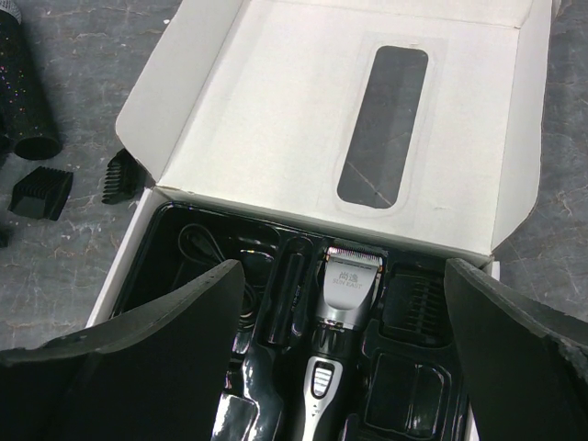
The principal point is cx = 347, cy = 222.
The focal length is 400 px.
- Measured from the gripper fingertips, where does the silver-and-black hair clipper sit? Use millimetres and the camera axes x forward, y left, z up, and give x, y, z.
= [148, -6, -18]
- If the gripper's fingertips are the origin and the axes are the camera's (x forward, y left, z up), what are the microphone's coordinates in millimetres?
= [231, 315, 114]
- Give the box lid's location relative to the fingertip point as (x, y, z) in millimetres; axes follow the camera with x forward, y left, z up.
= [176, 90, 98]
